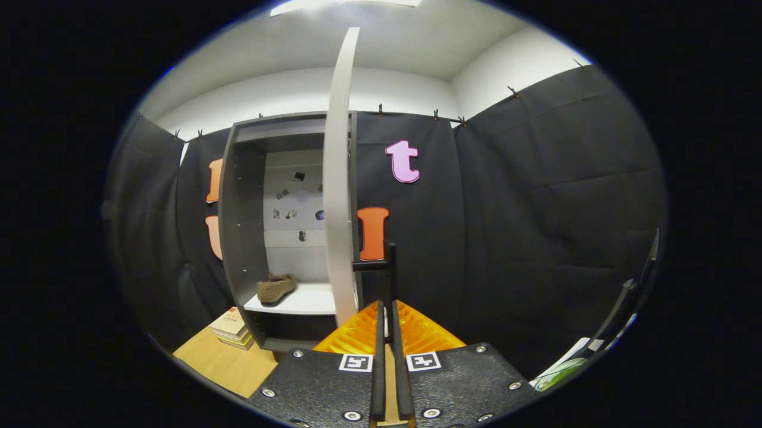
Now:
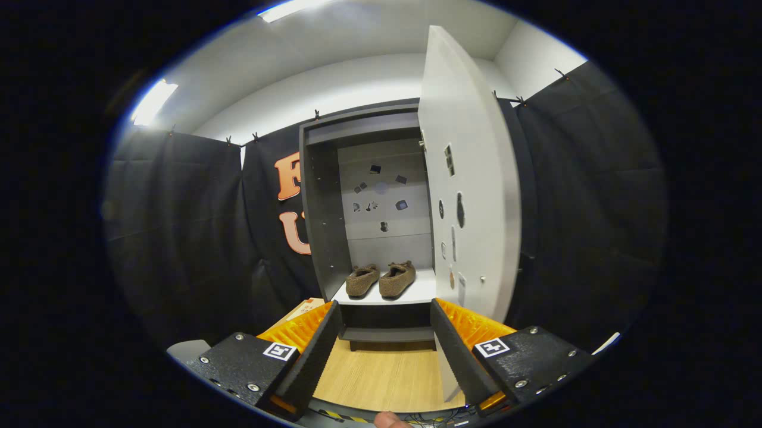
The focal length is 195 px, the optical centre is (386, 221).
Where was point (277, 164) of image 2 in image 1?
[212, 164]
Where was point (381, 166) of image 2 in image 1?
[305, 173]
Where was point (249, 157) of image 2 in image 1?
[189, 154]
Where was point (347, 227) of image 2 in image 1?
[266, 235]
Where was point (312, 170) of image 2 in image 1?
[233, 169]
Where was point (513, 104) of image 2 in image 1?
[453, 125]
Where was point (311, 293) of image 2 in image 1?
[233, 305]
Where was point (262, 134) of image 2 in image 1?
[206, 132]
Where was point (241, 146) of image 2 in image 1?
[185, 142]
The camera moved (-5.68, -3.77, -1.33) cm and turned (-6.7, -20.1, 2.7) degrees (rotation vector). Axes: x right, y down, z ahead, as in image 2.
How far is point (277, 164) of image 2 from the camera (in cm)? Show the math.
Match in image 1: (212, 164)
Lens distortion: too large to triangulate
Estimated depth ~ 99.9 cm
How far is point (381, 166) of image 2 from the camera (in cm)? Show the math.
Match in image 1: (305, 173)
Lens distortion: too large to triangulate
Estimated depth ~ 77.9 cm
